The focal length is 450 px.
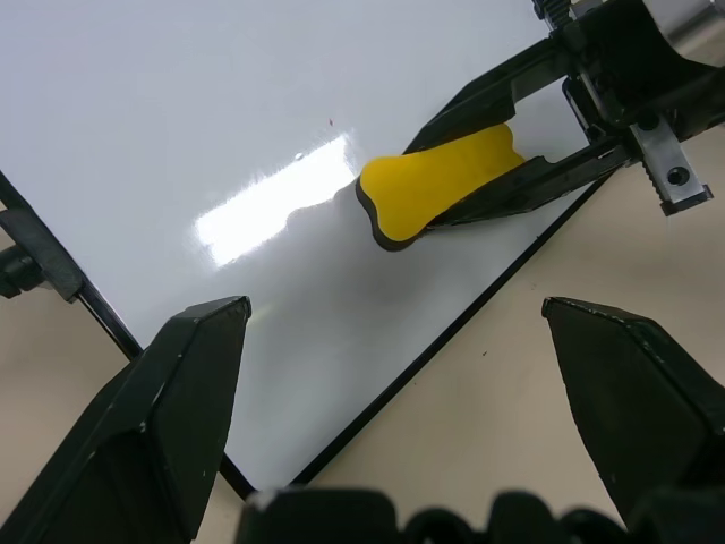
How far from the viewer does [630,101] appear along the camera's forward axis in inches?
5.72

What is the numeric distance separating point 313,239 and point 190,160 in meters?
0.05

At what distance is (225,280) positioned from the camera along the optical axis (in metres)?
0.15

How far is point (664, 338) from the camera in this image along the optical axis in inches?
2.83

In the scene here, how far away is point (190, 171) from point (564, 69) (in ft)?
0.46

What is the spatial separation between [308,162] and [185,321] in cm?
11.3

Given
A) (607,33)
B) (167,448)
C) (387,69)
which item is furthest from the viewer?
(387,69)

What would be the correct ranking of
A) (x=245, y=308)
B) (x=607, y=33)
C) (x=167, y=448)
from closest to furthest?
(x=167, y=448) → (x=245, y=308) → (x=607, y=33)

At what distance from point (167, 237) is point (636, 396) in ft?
0.45

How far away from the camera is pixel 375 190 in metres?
0.17

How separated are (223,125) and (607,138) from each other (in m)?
0.14

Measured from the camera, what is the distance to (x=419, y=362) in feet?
0.59

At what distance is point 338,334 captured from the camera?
0.17 metres

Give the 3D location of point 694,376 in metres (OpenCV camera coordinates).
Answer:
(0.049, 0.015, 0.065)

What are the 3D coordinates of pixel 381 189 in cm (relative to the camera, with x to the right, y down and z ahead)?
(0.7, -3.2, 16.9)

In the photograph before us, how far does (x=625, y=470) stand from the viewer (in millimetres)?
74

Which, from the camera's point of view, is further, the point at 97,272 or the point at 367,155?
the point at 367,155

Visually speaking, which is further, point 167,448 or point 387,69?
point 387,69

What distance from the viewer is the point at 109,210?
0.462 ft

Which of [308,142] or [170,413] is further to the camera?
[308,142]

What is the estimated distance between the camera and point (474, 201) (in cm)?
16.6

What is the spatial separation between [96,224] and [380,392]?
113 millimetres

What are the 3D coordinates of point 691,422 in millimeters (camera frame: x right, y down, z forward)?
(45, 20, 61)
